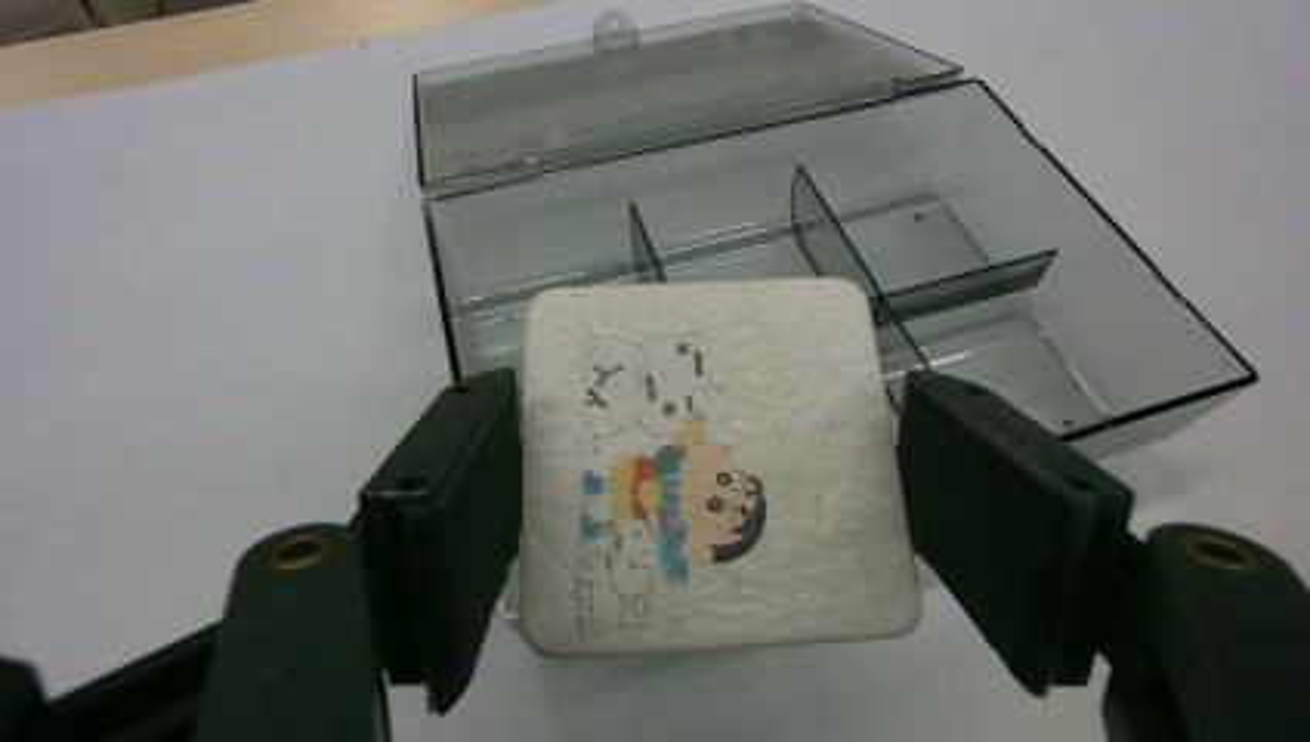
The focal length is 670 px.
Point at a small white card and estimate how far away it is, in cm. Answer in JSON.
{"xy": [715, 536], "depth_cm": 8.7}
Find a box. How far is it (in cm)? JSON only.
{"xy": [749, 146], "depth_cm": 21.4}
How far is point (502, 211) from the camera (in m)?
0.205
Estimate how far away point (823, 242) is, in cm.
22.2
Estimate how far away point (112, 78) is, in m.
0.320
